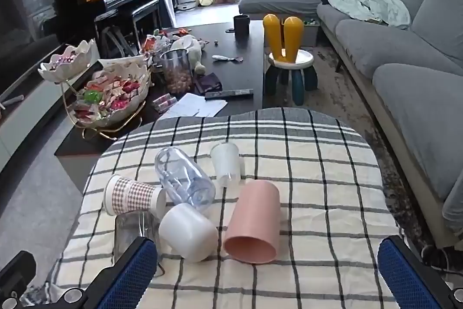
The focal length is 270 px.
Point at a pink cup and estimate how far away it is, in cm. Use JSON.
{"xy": [245, 246], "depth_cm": 36.0}
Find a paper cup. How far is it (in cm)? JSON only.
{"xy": [125, 196], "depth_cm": 37.2}
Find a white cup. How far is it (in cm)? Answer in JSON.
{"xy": [185, 229], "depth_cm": 33.3}
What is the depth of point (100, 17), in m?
1.746
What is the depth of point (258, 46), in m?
1.201
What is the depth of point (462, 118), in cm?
71.6
